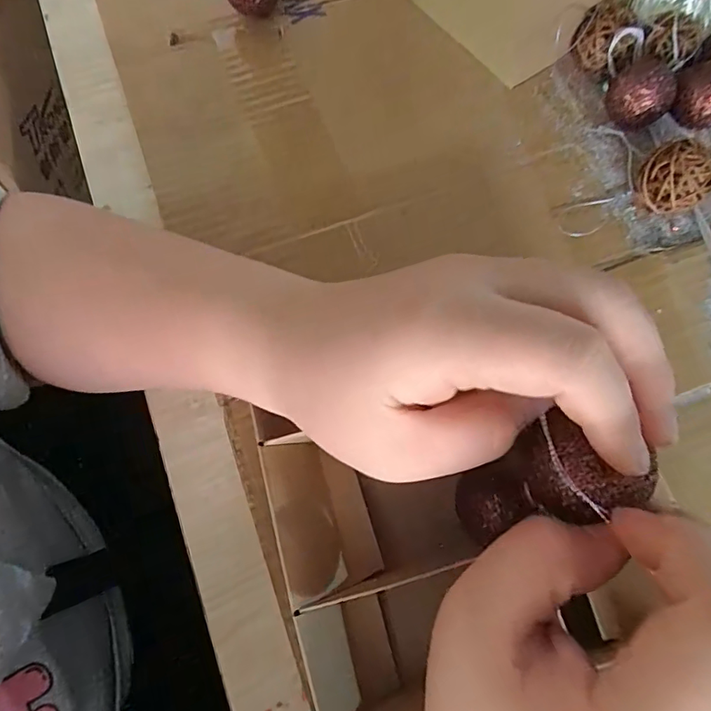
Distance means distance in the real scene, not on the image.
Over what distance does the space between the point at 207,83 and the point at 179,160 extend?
0.181ft

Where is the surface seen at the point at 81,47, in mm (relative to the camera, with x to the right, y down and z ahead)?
(-191, -215, 348)

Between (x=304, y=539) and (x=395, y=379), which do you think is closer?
(x=395, y=379)

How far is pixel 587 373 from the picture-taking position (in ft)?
0.382

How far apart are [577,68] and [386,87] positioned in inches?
5.06

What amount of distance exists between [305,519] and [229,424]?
0.216 ft

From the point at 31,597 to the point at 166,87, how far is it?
1.000 ft

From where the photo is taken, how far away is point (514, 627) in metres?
0.124

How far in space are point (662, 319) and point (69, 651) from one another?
1.237 ft

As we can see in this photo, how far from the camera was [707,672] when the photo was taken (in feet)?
0.309

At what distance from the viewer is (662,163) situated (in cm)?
27.8

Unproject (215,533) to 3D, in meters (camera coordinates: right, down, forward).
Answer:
(-0.069, 0.088, 0.246)

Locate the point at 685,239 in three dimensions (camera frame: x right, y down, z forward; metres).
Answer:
(0.196, -0.069, 0.296)

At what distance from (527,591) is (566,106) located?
31.8cm

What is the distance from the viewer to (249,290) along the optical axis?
0.174 meters

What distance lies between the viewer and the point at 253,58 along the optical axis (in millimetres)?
338

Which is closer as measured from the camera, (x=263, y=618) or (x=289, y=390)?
(x=289, y=390)

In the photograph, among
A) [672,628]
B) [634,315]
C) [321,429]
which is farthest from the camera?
[321,429]

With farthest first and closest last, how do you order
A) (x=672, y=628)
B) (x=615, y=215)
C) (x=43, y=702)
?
(x=615, y=215)
(x=43, y=702)
(x=672, y=628)

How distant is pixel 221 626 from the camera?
23.2 centimetres

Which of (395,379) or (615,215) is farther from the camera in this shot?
(615,215)

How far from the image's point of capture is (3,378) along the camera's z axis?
0.759 ft

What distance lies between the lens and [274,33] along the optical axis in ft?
1.137
